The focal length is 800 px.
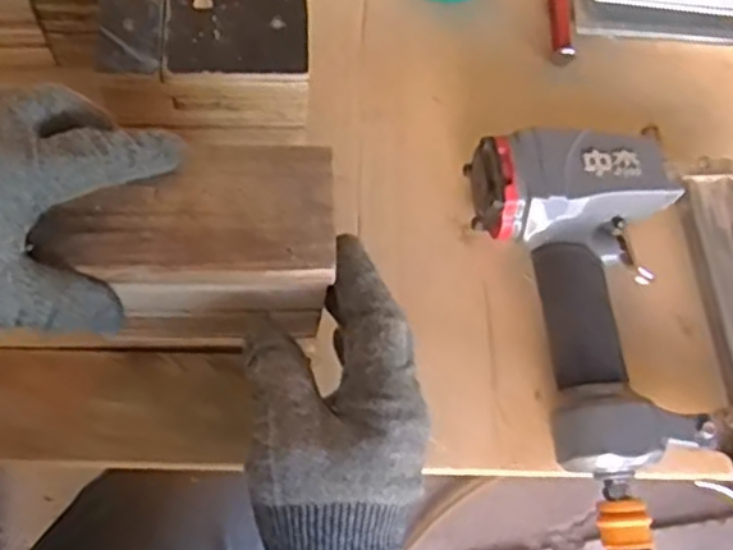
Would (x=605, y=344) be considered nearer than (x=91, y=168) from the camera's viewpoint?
No

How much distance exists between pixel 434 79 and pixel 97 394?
11.76 inches

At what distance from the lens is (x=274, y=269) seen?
357 mm

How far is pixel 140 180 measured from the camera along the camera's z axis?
36.2cm

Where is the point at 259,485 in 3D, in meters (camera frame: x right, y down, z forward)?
(-0.044, 0.086, 0.327)

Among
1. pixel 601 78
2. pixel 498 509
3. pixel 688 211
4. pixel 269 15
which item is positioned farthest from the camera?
pixel 498 509

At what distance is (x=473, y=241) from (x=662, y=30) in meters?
0.212

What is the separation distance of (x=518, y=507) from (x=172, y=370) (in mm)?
706

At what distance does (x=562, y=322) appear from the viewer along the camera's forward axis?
0.463 m

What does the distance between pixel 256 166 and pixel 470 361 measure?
187 millimetres

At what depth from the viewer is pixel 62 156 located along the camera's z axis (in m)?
0.317

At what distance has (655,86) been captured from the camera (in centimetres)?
55.2

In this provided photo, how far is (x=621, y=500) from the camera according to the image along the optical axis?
43.7 centimetres

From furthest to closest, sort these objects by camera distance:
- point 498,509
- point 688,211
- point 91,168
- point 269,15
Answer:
point 498,509 > point 688,211 > point 269,15 > point 91,168

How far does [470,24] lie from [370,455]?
1.127 feet

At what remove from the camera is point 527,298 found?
0.497 metres

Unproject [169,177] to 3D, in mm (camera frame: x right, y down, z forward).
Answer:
(-92, -46, 365)

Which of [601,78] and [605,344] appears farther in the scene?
[601,78]

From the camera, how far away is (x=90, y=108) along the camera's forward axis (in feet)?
1.172

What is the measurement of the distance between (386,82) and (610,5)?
0.167m

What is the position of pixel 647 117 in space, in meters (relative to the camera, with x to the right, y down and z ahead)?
(0.186, -0.106, 0.543)

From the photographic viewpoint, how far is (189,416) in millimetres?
439

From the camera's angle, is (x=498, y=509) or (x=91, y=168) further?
(x=498, y=509)
